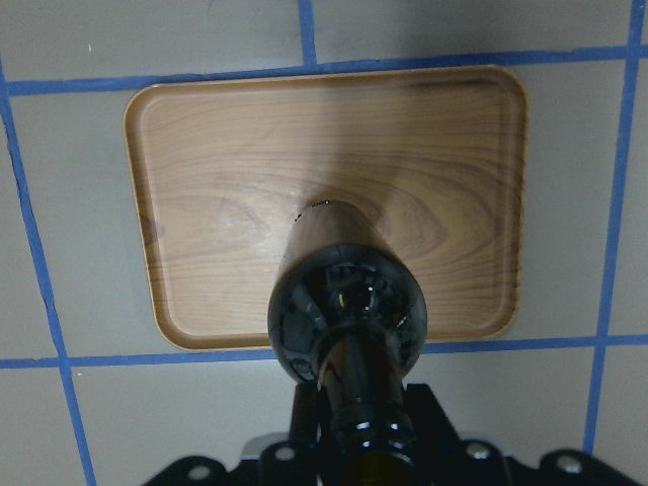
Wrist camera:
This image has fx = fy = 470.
Q: Estimate the true distance between the spot at pixel 331,397 and the spot at pixel 142,111. Reply in plain English.
A: I get 12.0 inches.
Q: The spot at pixel 224,50 is less than 30 inches from camera, true?
A: yes
Q: please estimate depth for the spot at pixel 397,35
Reply in plain English.
A: Its depth is about 13.7 inches.
Q: What distance is the spot at pixel 142,111 from the camera at? Reply in plain English.
A: The camera is 14.3 inches from the spot at pixel 142,111.
Q: What's the depth to the spot at pixel 533,239? Reply in plain English.
A: Looks like 15.3 inches.
Q: Please tell me the depth of the spot at pixel 207,399 as seen from the camera. Reply in plain English.
A: Estimated at 17.1 inches.
Q: Not the pixel distance, the real one: how far is the spot at pixel 224,50 from the spot at pixel 53,404? Reply in plain English.
A: Best guess: 14.1 inches.
Q: Compute the depth of the spot at pixel 331,397 in camera coordinates. Reply in plain English.
A: I'd say 5.6 inches.
